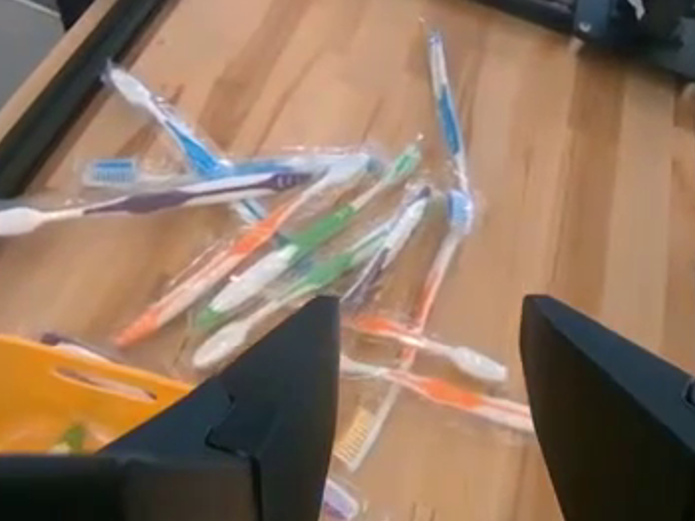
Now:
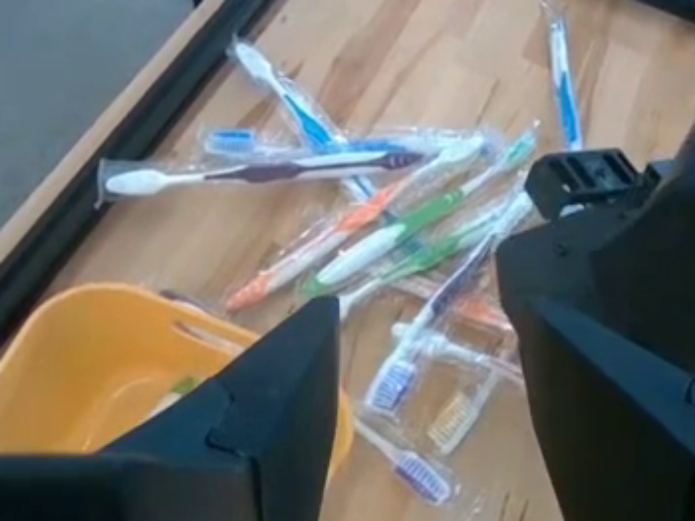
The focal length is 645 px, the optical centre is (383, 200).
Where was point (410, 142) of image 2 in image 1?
[297, 162]
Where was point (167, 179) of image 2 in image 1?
[43, 217]
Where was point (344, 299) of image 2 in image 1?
[240, 325]
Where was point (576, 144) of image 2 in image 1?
[460, 154]
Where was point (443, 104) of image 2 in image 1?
[328, 122]
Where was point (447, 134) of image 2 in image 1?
[334, 151]
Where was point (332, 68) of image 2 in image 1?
[214, 91]
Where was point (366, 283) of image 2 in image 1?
[261, 307]
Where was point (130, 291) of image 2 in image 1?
[7, 340]
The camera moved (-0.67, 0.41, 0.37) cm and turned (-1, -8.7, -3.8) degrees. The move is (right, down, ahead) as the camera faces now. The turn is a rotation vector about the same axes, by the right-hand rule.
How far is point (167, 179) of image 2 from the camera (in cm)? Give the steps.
Match in image 1: (43, 217)
Lens distortion: small
Without the rotation = (43, 217) rotated by (1, 8.7, 3.8) degrees = (160, 187)
Parallax in y = 187 − 179 = 8 px, too small to triangulate
Depth ≈ 36.5 cm
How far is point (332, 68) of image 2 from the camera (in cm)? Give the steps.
Match in image 1: (214, 91)
Lens distortion: small
Without the rotation = (214, 91) rotated by (1, 8.7, 3.8) degrees = (323, 75)
Parallax in x = 323 − 332 = -9 px, too small to triangulate
Depth ≈ 45.1 cm
